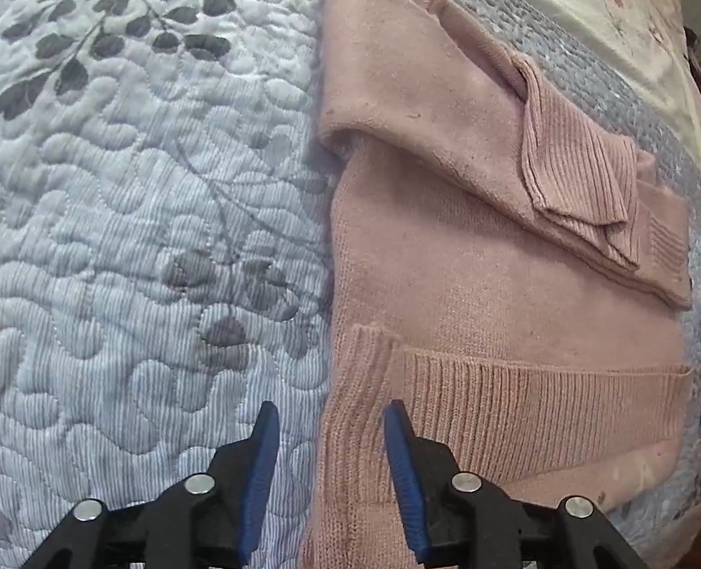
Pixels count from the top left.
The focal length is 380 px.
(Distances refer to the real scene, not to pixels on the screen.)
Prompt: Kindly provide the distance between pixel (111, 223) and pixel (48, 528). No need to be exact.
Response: Approximately 14 centimetres.

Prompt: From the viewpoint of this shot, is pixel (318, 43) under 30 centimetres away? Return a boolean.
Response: True

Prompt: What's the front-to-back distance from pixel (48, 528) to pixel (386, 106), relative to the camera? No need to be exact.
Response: by 9 centimetres

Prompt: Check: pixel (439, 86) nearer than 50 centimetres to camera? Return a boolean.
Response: True

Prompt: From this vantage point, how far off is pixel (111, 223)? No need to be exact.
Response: 14 centimetres, roughly.

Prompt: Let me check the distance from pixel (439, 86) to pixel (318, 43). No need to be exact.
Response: Roughly 8 centimetres.

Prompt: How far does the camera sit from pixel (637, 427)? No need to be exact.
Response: It's about 29 centimetres away.

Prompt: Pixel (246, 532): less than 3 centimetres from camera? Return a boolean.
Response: False

